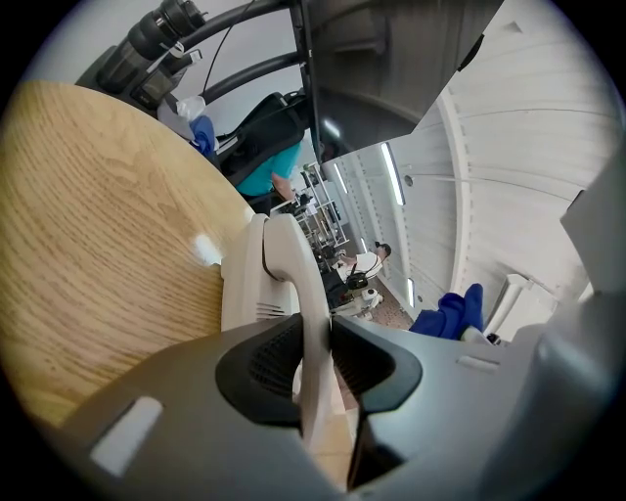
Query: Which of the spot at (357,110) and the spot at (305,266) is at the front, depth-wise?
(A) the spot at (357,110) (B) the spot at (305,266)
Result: (B)
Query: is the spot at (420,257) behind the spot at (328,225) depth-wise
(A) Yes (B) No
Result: (B)
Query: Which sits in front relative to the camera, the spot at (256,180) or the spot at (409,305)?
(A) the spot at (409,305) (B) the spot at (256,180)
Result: (B)
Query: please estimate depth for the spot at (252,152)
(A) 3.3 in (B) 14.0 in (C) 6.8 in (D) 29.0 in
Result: (D)
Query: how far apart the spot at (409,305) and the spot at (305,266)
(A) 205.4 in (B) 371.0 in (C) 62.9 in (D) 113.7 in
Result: (A)
